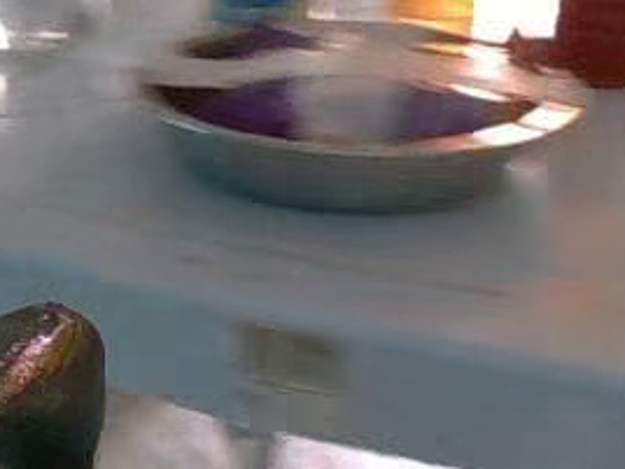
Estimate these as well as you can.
Operator: Guess how far the surface at <565, 236> is from the lens. Use cm.
Robot: Judging by eye, the surface at <565, 236> is 30 cm from the camera.
Operator: For the surface at <497, 94> and the surface at <220, 255>, whose distance to the camera is larger?
Robot: Comparing how far the surface at <497, 94> and the surface at <220, 255> are from the camera, the farther is the surface at <497, 94>.
Operator: What's the z-distance of the surface at <299, 131> from the camera in cm?
Robot: In this image, the depth of the surface at <299, 131> is roughly 33 cm.
Operator: What is the direct line distance between the surface at <453, 460> and the surface at <299, 131> in cm?
Robot: The surface at <299, 131> lies at a distance from the surface at <453, 460> of about 14 cm.
Operator: Checking: how far is the surface at <406, 383> from my camera right now in cm?
Robot: The depth of the surface at <406, 383> is 24 cm.
Operator: Depth of the surface at <453, 460> from the viewer in cm?
Robot: The distance from the camera to the surface at <453, 460> is 25 cm.
Operator: What's the length of the vector from the surface at <497, 94> to the surface at <406, 383> in cm?
Robot: The distance separating the surface at <497, 94> and the surface at <406, 383> is roughly 14 cm.
